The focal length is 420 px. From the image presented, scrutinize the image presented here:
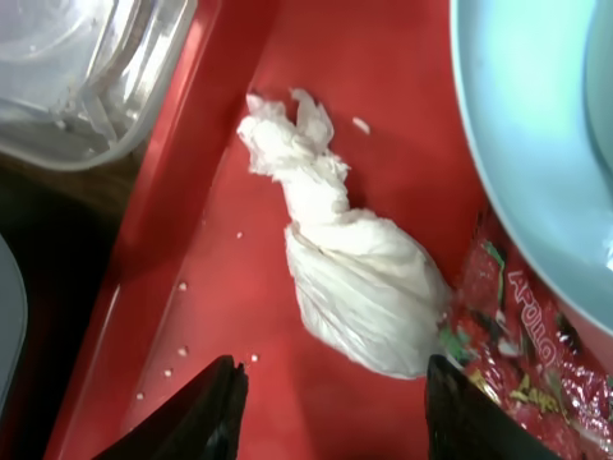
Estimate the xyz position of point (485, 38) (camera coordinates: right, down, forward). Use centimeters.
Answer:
(4.7, -5.0, 10.4)

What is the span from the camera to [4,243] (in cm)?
8.5

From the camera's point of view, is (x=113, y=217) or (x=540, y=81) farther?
(x=113, y=217)

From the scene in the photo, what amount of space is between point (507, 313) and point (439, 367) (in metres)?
0.04

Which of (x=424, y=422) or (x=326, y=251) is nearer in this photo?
(x=326, y=251)

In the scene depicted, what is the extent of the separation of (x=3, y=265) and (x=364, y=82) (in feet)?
0.31

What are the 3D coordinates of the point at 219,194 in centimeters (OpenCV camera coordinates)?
(-2.5, -1.0, 12.1)

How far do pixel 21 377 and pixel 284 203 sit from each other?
74 mm

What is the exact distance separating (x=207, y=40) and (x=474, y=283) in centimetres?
9.2

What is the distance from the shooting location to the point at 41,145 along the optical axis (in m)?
0.12

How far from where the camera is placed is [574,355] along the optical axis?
11.5cm

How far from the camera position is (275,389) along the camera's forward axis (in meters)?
0.13

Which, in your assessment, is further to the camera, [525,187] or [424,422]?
[424,422]

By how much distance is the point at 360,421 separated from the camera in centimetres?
13.1

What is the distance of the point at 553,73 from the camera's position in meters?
0.10

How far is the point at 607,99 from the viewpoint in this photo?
0.295 feet

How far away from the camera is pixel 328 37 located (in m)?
0.11
